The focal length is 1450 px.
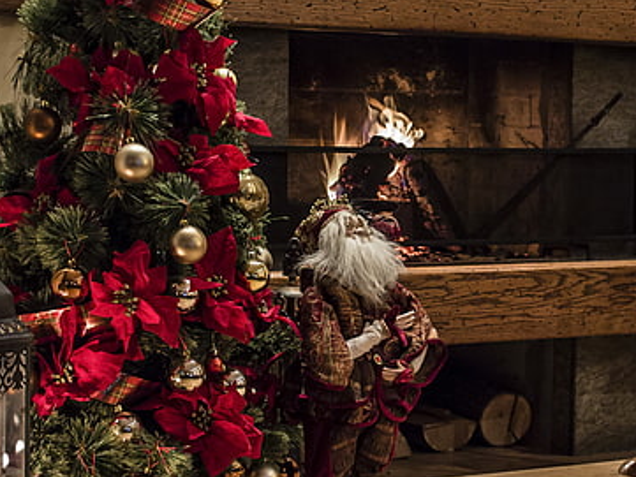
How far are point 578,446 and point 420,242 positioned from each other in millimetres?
650

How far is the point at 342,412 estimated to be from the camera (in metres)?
2.62

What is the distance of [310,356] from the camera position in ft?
8.52

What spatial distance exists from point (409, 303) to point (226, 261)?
1.18 feet

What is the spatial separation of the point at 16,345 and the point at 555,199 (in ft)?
5.85

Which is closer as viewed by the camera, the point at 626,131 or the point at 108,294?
the point at 108,294

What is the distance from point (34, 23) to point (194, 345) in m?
0.65

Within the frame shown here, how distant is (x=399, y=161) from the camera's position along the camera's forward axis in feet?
11.4

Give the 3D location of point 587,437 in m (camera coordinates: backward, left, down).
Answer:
(-3.57, -0.67, 0.50)

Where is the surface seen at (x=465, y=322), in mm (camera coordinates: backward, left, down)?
(-3315, -340, 195)

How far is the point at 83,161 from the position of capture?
258 centimetres

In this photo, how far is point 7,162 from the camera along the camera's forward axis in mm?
2734

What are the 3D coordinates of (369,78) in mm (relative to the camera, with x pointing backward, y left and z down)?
(-3597, -127, -398)

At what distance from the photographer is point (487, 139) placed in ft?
12.2

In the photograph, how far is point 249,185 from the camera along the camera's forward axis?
2659 millimetres

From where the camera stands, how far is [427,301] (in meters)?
3.27

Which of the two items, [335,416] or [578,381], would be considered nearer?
[335,416]

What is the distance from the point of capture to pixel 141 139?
2539 millimetres

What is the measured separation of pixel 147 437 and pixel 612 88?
1715 mm

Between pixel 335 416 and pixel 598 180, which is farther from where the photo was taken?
pixel 598 180

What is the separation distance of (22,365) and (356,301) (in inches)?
26.5
